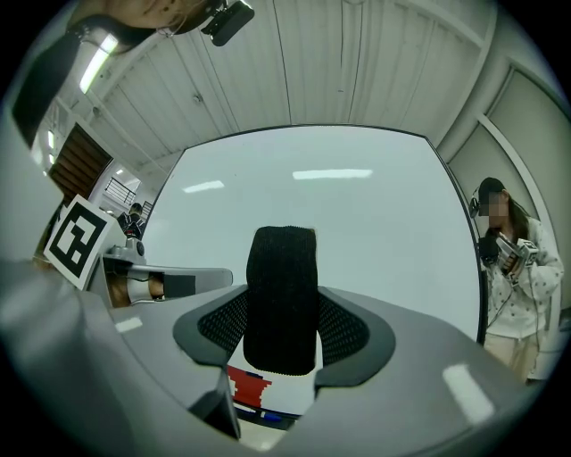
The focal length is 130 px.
Looking at this photo, what's the depth of the whiteboard at x=376, y=214 in cm? Just the number.
27.3
How far away from the viewer does the eraser at x=282, y=286 sit in cm? Just the number.
8.9
Where along the depth axis is the spot at x=191, y=132, counting from the camera in cm? Just the number.
147.9
Could you estimate how far the spot at x=251, y=238 is from the camera in cm? Just the number.
30.2
Along the viewing direction, how far away is the spot at x=297, y=127 in cm? Just the number.
42.2
farther from camera: the spot at x=233, y=109 or the spot at x=224, y=151?
spot at x=233, y=109
How far back from the lens is the spot at x=225, y=206 in cm? Just the number.
34.7
